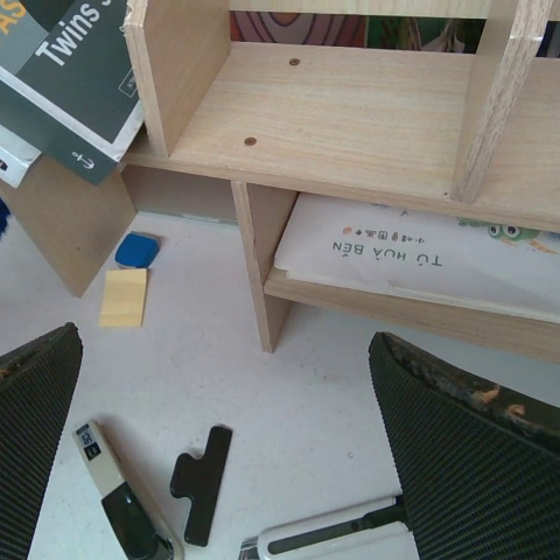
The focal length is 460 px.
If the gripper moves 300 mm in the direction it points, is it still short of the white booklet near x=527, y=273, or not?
Nope

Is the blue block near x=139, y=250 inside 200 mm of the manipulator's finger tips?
Nope

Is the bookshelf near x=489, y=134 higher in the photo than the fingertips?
Yep

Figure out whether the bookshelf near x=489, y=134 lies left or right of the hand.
Right

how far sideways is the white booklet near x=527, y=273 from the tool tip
Right: 218 mm

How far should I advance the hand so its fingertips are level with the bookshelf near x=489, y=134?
Around 106 mm

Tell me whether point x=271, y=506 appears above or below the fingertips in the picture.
Below

